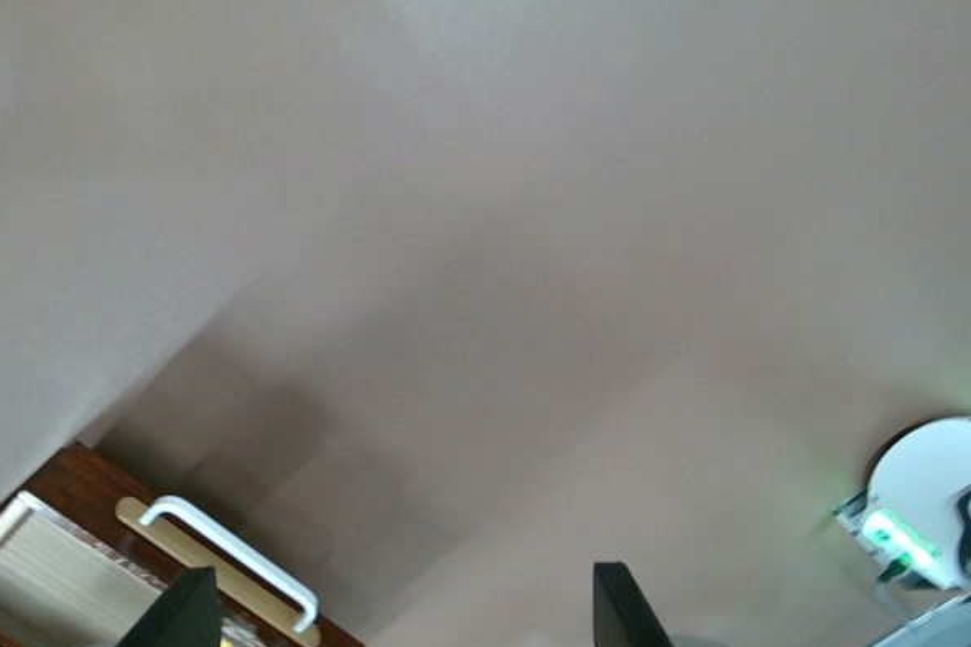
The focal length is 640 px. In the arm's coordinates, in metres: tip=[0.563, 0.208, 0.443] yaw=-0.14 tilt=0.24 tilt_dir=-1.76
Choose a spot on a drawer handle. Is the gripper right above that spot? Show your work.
Drawer handle: at (241, 550)
Going straight down, the gripper lands at: (436, 236)
Offset right in the picture: about -0.160 m
Offset up in the picture: about -0.225 m
Picture right, in the arm's axes = (cos(yaw), sin(yaw)) = (cos(-0.14), sin(-0.14)) = (0.990, -0.140)
Picture up, in the arm's axes = (-sin(yaw), cos(yaw)) = (0.140, 0.990)
Move = offset right * picture right + offset up * picture up = -0.160 * (0.990, -0.140) + (-0.225) * (0.140, 0.990) = (-0.190, -0.200) m
Target = tip + move = (0.563, 0.208) + (-0.190, -0.200) = (0.373, 0.008) m
Distance to move = sqrt((-0.190)^2 + (-0.200)^2) = 0.276 m
Lined up (within 0.02 m)? 0.276 >= 0.02, so no
